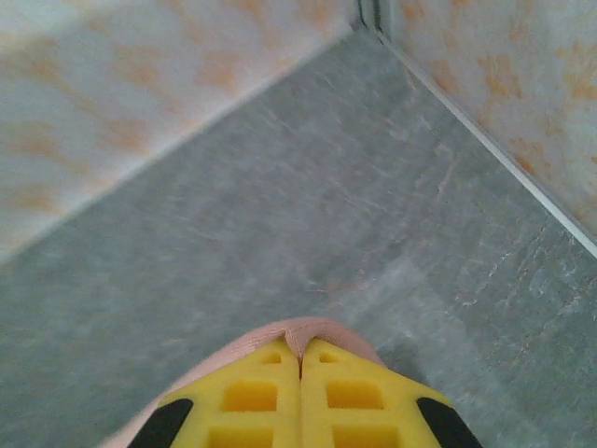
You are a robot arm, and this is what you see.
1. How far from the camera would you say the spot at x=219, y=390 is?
68 mm
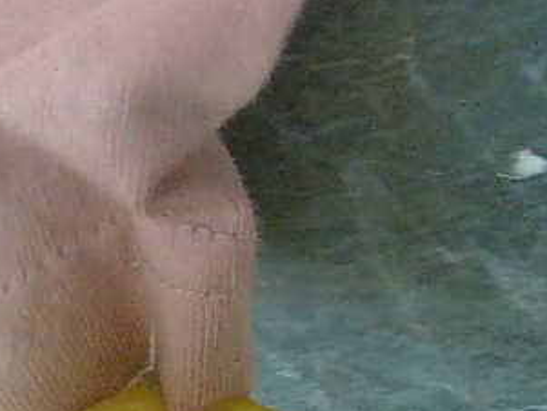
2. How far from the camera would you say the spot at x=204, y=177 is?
89 mm
